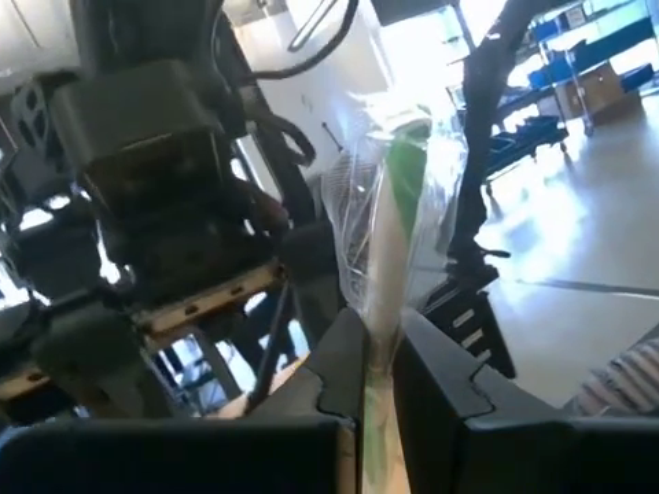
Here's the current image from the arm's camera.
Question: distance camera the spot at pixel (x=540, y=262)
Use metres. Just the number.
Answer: 2.895

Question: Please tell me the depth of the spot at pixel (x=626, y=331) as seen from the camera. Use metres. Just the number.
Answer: 1.869

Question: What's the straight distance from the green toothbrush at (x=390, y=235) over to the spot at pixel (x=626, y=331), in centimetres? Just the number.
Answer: 222.5

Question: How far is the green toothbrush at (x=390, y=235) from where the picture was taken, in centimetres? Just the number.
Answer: 8.4

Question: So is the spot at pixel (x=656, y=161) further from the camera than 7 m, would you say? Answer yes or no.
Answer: no

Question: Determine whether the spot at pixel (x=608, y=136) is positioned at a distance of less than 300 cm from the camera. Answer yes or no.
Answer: no

